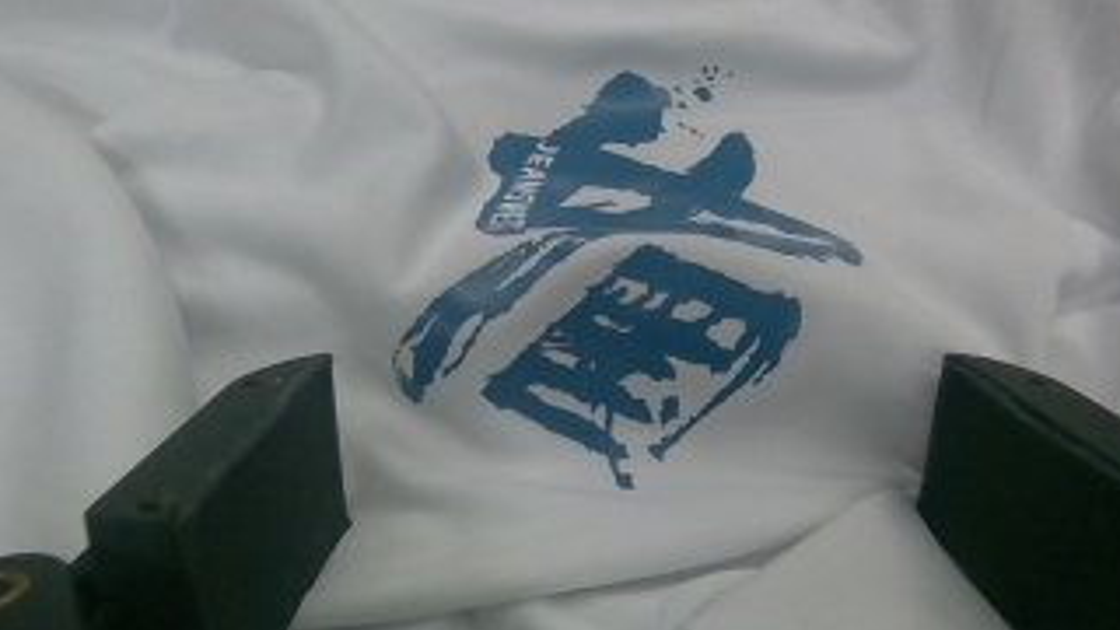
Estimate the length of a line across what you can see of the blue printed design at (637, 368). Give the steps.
Real size ≈ 3.1 cm
Endpoints: (564, 435), (736, 280)
Apparent size = √((736 − 564)² + (435 − 280)²) = 232 px
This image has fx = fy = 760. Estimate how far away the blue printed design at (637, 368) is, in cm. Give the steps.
Distance from the camera = focal length × real size / apparent size = 760 × 3.1 / 232 = 10.2 cm
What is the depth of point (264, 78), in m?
0.145
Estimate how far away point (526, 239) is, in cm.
11.5
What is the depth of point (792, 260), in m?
0.103
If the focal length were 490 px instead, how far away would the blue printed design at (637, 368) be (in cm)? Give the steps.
Distance from the camera = focal length × real size / apparent size = 490 × 3.1 / 232 = 6.5 cm
